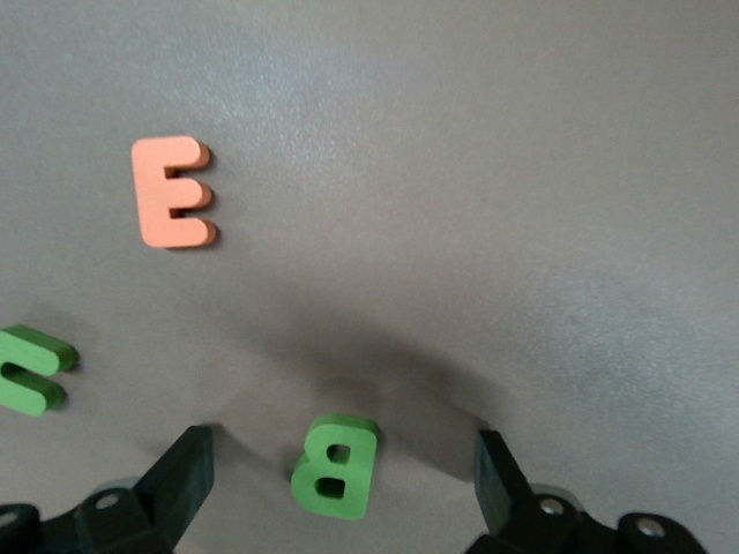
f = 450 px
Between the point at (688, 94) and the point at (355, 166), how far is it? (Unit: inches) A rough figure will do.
4 inches

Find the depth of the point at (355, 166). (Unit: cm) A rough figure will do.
14 centimeters

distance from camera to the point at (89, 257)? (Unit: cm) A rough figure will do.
14 centimeters

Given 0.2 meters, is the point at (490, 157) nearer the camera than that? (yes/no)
Yes

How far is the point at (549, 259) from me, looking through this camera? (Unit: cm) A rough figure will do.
14 centimeters

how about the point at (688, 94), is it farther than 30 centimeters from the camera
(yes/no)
No

